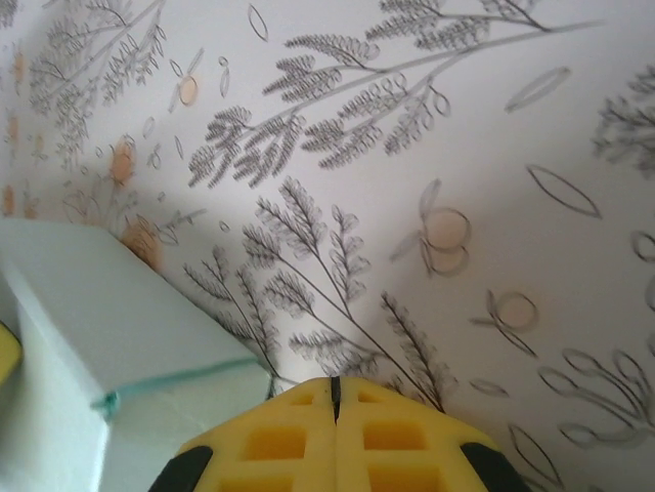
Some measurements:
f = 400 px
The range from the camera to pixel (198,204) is 0.129 m.
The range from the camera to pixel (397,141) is 0.087 m.
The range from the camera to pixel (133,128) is 0.153 m.
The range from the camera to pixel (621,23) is 0.064 m.
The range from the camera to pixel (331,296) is 0.098 m.
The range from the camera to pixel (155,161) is 0.144 m.
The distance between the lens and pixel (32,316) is 0.097 m.
